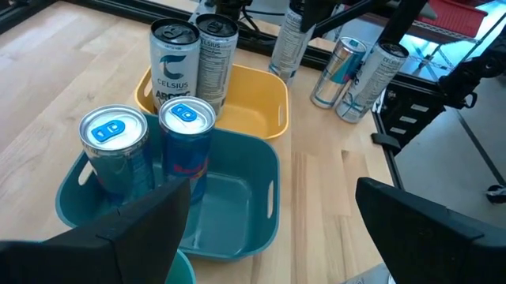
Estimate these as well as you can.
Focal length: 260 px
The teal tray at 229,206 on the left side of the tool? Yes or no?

Yes.

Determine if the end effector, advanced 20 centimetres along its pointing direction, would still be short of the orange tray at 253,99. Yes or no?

Yes.

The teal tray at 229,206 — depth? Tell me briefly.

Approximately 33.8 centimetres.

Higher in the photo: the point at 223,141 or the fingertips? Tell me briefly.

The point at 223,141 is higher in the photo.

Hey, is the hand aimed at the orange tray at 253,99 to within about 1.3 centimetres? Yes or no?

No.

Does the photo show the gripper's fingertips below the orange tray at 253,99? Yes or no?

Yes.

